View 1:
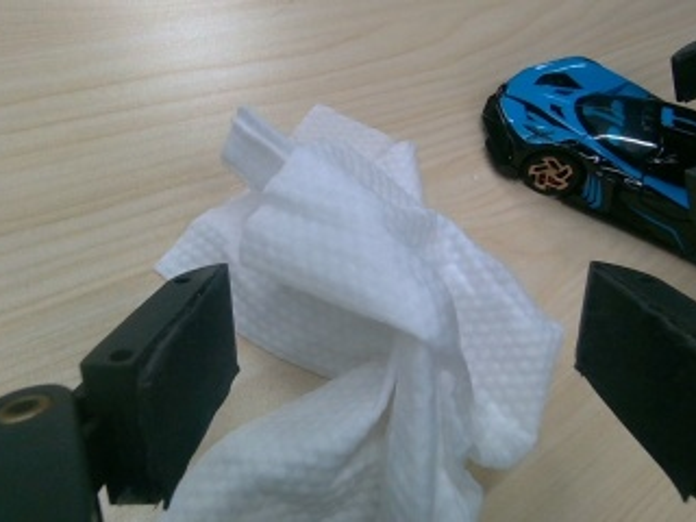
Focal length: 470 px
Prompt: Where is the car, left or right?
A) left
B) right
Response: B

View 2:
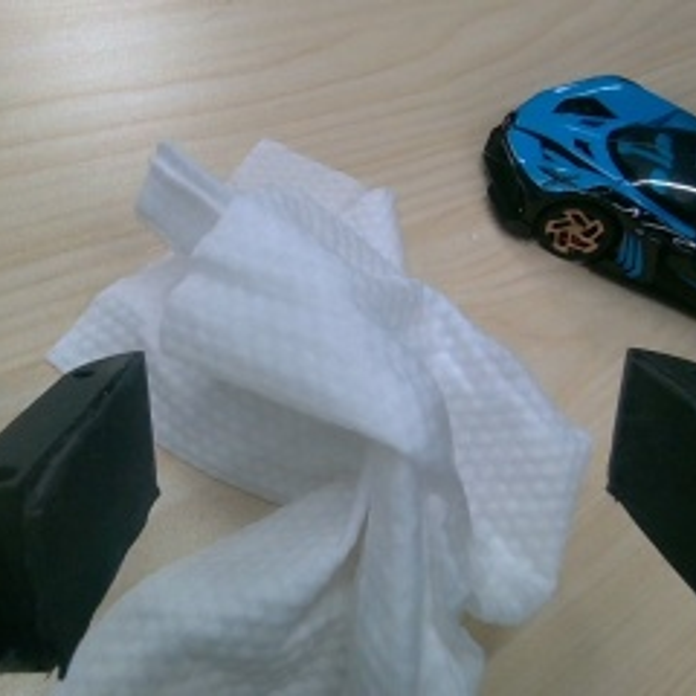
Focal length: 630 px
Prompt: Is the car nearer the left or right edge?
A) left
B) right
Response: B

